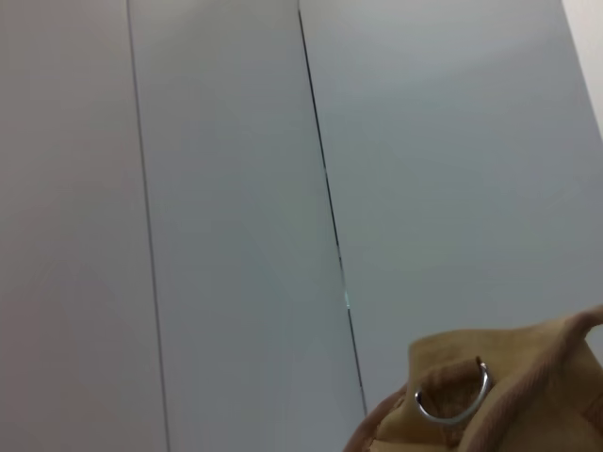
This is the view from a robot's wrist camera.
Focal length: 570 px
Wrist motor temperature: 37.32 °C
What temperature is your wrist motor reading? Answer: My wrist motor temperature reads 37.32 °C.
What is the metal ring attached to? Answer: The metal ring is on the tan fabric item with brown trim.
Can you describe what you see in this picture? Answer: I see tall, plain pale grey panels with dark seams between them, and part of a tan fabric item with brown trim and a metal ring in the lower right corner.
I'd like the distance from the camera to the point at x=41, y=254. Roughly is fine. Use a full sentence. Answer: The range from the camera to the point at x=41, y=254 is 448 mm.
